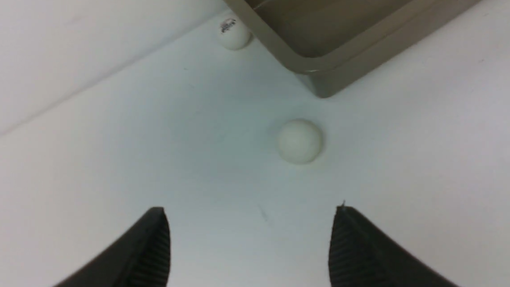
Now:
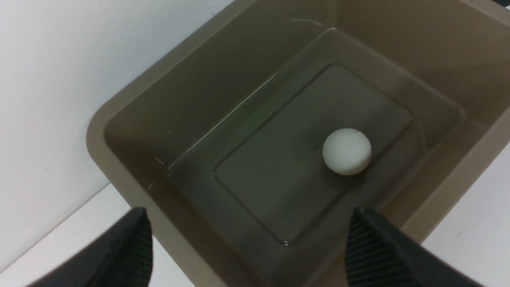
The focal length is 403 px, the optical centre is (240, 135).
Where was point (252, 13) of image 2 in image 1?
out of view
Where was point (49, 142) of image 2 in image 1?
out of view
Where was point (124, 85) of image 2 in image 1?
out of view
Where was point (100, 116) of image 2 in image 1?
out of view
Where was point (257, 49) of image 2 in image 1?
out of view
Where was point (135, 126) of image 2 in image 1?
out of view
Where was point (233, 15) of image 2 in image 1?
out of view
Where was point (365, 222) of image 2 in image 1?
on the gripper
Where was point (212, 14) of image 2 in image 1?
out of view
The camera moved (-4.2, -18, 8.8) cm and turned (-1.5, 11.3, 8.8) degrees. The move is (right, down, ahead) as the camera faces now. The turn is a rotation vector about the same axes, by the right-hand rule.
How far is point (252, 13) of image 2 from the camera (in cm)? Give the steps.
In image 1: out of view, so can't triangulate
Estimated depth: about 34.9 cm
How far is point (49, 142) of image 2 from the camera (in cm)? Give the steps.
In image 1: out of view, so can't triangulate
Estimated depth: about 31.9 cm
